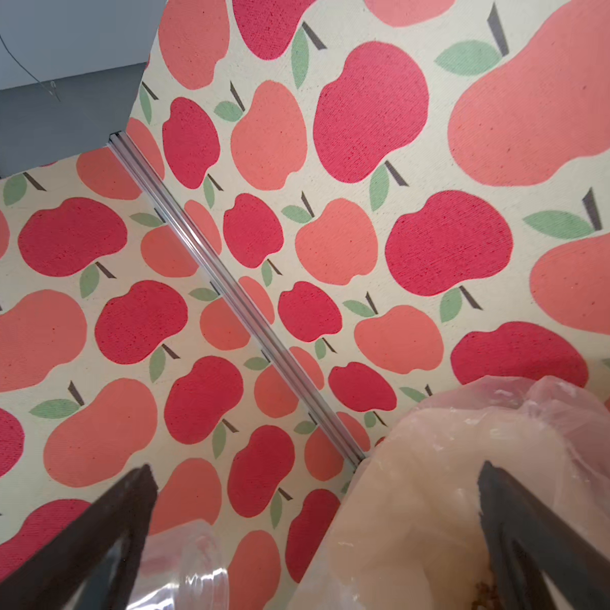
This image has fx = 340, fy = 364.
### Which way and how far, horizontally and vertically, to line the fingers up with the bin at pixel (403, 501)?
10.6 cm right / 30.2 cm down.

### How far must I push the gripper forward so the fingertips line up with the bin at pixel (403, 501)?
20.0 cm.

